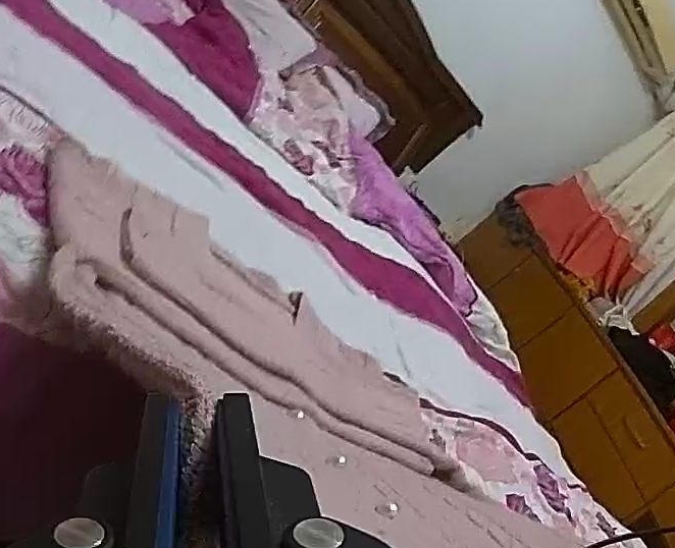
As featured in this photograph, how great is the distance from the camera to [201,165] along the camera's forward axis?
778mm

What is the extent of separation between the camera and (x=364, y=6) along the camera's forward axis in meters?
2.25

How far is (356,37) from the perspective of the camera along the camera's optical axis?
7.492 feet

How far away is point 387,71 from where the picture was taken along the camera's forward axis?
7.855ft

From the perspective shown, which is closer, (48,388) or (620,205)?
(48,388)

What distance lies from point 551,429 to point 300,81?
1.48 m

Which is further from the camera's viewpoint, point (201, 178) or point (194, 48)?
point (194, 48)

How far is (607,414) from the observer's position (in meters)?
2.06

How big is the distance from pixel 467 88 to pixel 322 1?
2.529 ft

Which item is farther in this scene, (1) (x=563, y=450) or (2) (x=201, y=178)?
(1) (x=563, y=450)

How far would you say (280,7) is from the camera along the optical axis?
6.693 feet

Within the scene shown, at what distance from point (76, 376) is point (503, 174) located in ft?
9.09

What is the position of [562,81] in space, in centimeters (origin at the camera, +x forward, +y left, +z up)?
(269.2, -107.2, 85.6)

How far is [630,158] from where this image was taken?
2791mm

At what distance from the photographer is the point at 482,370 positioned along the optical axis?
1.14 metres

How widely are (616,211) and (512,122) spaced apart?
63.7 cm

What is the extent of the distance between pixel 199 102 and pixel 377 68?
1503 mm

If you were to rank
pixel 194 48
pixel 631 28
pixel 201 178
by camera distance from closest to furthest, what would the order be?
pixel 201 178
pixel 194 48
pixel 631 28

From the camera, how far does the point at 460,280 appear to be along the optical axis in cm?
139.0

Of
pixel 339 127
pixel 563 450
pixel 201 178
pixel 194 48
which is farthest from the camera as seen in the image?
pixel 563 450

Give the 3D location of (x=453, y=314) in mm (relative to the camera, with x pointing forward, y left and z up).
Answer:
(1251, -234, -80)

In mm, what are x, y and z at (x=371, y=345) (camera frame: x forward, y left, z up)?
(838, -47, -95)

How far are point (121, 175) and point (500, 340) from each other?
1.10 meters
